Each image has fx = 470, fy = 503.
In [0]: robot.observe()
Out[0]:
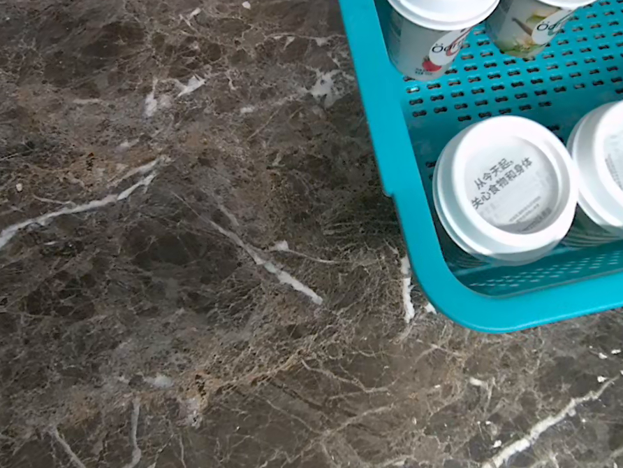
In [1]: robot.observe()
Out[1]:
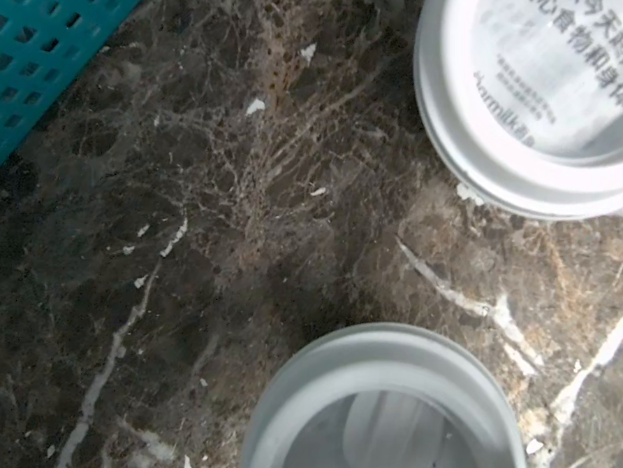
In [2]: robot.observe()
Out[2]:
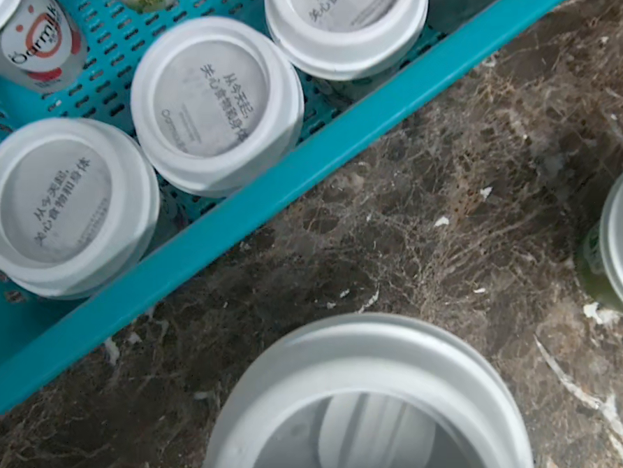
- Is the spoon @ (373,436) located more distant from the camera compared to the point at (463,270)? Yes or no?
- no
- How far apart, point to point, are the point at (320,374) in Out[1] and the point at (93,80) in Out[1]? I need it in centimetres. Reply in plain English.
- ~15.6 cm
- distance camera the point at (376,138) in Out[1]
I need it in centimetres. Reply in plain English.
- The camera is 18.2 cm from the point at (376,138) in Out[1].
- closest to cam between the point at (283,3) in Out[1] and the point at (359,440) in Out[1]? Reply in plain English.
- Going with the point at (359,440) in Out[1].
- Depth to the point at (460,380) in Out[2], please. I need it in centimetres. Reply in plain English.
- 8.9 cm, roughly.
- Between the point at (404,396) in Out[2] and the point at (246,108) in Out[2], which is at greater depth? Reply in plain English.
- I'd go with the point at (246,108) in Out[2].
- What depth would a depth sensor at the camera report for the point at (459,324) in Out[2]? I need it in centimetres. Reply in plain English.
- 24.1 cm.
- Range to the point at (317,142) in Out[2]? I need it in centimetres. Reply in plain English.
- Estimated at 16.2 cm.
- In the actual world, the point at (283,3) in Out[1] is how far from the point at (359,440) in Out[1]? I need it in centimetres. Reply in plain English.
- I get 15.3 cm.
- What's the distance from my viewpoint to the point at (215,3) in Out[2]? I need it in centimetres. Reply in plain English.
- Somewhere near 30.0 cm.
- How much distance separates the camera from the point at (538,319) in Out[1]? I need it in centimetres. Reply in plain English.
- 17.1 cm, roughly.
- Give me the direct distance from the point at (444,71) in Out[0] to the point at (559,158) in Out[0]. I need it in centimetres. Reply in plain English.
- My estimate is 12.7 cm.
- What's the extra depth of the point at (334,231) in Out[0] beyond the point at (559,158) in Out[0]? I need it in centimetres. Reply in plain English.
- Around 8.0 cm, I think.
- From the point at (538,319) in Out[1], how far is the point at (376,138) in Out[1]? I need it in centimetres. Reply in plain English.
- Just about 9.0 cm.
